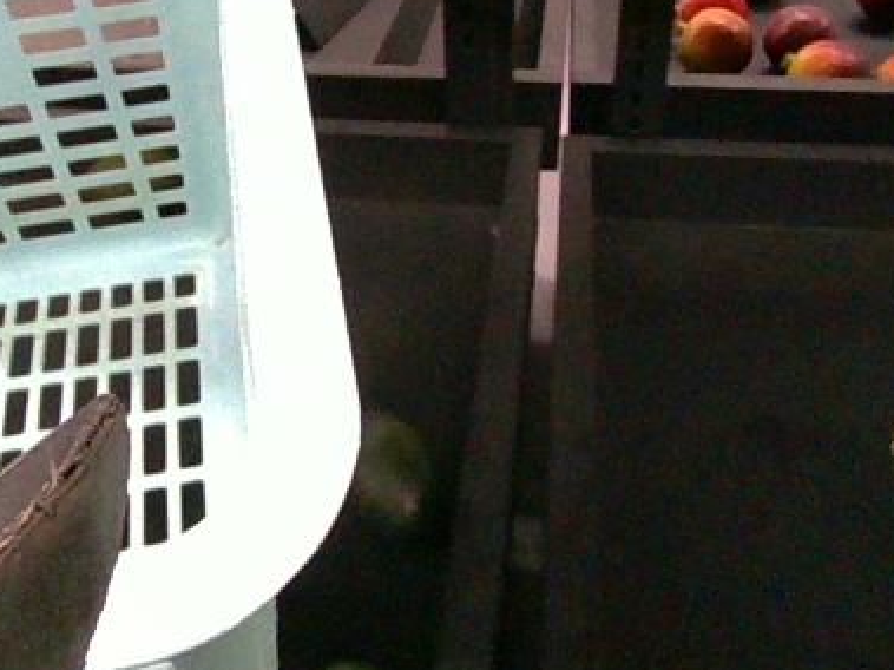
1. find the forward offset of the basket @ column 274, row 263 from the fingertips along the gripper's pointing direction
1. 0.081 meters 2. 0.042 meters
1.
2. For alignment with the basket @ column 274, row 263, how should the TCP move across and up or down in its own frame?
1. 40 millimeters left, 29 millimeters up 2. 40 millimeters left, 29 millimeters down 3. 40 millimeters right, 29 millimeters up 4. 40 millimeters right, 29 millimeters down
2.
